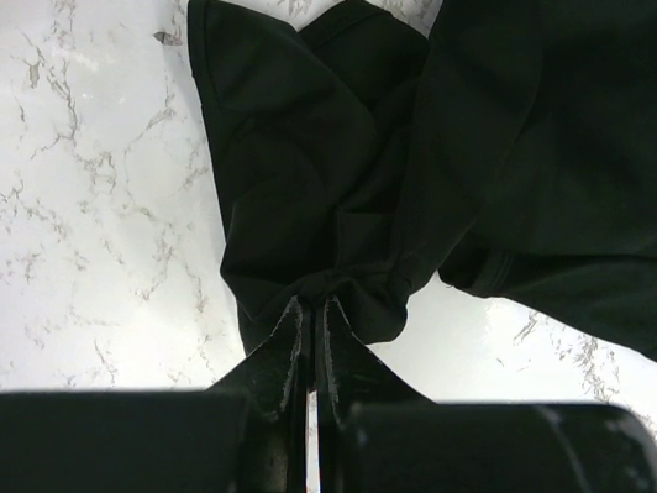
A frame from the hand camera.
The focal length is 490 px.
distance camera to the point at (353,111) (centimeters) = 21
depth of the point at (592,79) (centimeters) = 22
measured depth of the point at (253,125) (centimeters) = 22
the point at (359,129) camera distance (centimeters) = 21
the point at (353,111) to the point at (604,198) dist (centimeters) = 12
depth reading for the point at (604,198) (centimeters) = 22
